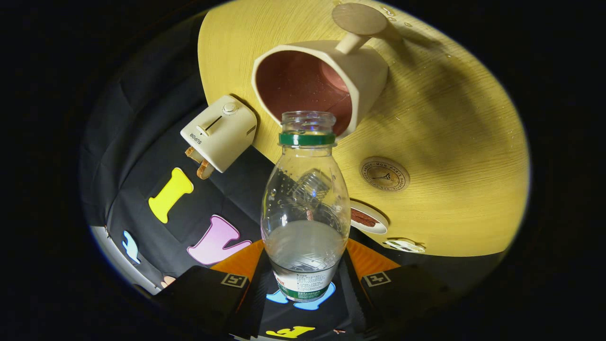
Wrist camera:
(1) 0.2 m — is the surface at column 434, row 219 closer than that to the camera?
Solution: No
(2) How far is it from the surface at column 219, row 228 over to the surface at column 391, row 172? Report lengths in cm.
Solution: It comes to 66.3 cm.
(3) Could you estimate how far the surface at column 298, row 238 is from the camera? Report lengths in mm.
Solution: It's roughly 84 mm from the lens.
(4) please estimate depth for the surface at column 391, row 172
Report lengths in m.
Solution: The depth is 0.253 m.
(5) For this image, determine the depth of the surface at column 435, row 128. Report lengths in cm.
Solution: I'd estimate 12.9 cm.
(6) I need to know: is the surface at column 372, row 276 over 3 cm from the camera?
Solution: Yes
